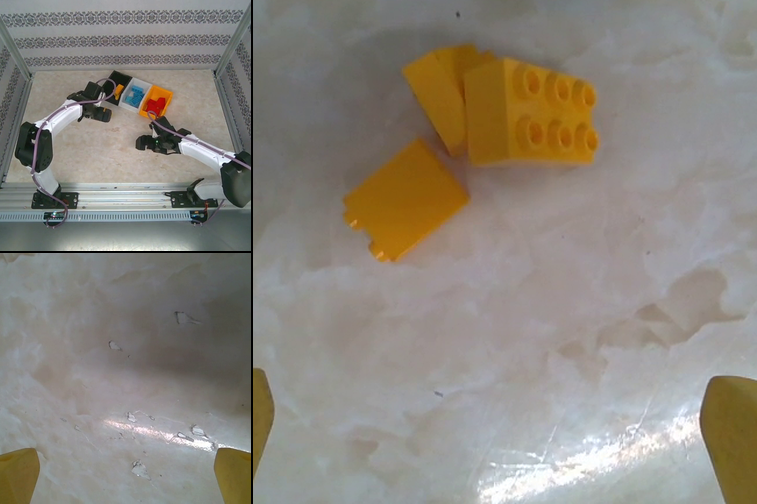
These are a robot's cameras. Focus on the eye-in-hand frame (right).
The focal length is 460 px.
Prompt: The studded brick near 533,114 — left of the gripper or not? Reply YES or NO.
Response: NO

Prompt: Where along the depth axis is the studded brick near 533,114, counting from the camera (cm)?
Response: 15.0

Prompt: up or down, tool frame, gripper line to the studded brick near 533,114, how far
Give it in cm.
Response: up by 4.0

